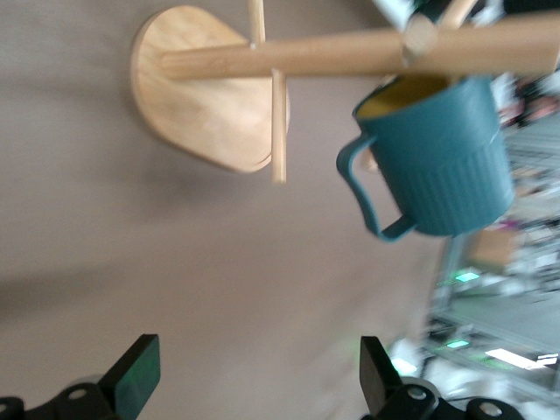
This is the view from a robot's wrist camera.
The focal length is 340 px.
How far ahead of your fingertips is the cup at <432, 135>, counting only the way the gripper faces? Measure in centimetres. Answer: 3.0 centimetres
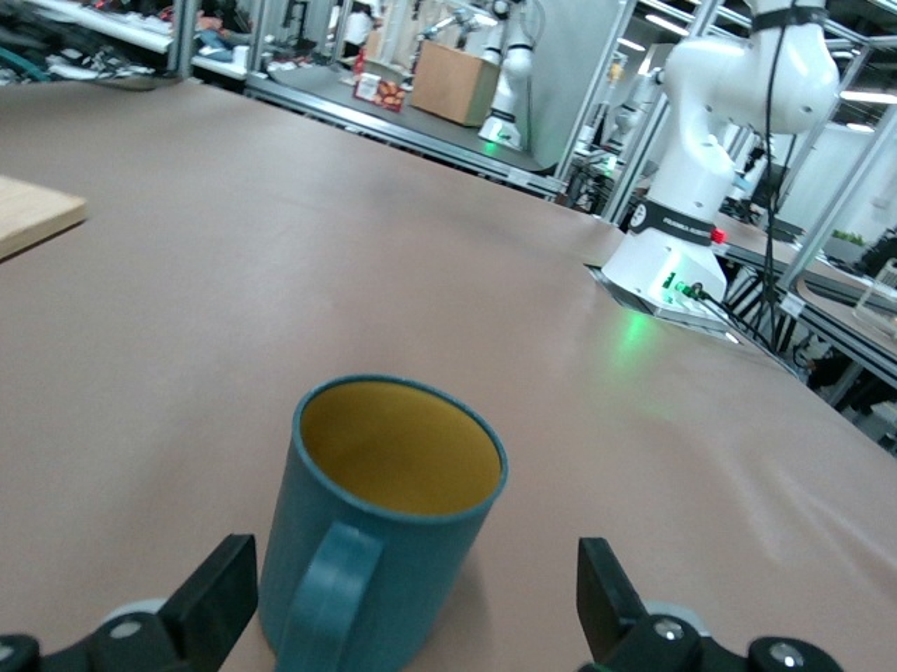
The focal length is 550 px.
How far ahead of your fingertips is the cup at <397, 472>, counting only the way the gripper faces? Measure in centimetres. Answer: 7.2 centimetres
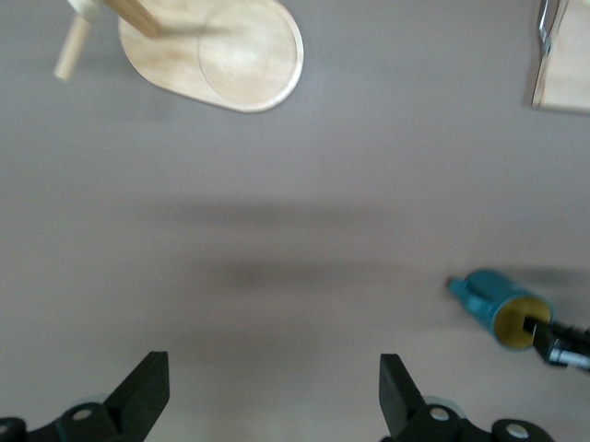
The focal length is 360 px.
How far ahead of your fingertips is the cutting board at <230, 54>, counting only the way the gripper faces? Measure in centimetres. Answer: 28.9 centimetres
